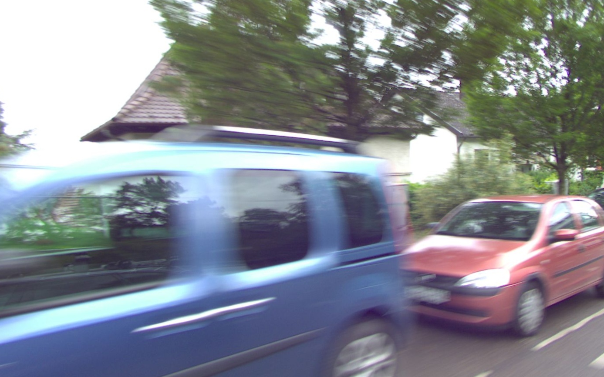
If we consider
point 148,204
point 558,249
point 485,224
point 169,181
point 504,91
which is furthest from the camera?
point 504,91

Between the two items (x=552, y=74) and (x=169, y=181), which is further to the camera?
(x=552, y=74)

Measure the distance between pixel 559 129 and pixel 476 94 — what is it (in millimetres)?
2553

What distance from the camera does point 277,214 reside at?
2688 mm

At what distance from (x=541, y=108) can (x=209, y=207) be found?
35.8ft

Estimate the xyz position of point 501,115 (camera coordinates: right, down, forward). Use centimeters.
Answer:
(538, -191, 1163)

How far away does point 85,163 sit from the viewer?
1.97 m

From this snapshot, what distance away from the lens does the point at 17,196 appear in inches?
70.0

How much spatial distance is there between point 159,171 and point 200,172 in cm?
22

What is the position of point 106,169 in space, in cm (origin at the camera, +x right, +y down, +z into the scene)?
(-92, -9, 204)

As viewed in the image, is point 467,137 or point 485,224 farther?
point 467,137

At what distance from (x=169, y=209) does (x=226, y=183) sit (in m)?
0.33

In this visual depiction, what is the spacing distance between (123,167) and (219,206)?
0.51 metres

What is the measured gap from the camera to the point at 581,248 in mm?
5142

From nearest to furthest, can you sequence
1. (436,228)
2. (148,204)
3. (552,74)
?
1. (148,204)
2. (436,228)
3. (552,74)

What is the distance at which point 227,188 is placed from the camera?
2.42m

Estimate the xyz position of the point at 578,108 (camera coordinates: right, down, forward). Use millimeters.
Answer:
(7706, -2148, 11956)

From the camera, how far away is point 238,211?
2.35 m

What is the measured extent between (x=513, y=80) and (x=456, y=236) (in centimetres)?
786

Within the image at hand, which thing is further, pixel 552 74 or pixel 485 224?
pixel 552 74

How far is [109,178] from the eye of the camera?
2.03 meters

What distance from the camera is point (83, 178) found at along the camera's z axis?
1951mm

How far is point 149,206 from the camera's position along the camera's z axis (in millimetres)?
2103
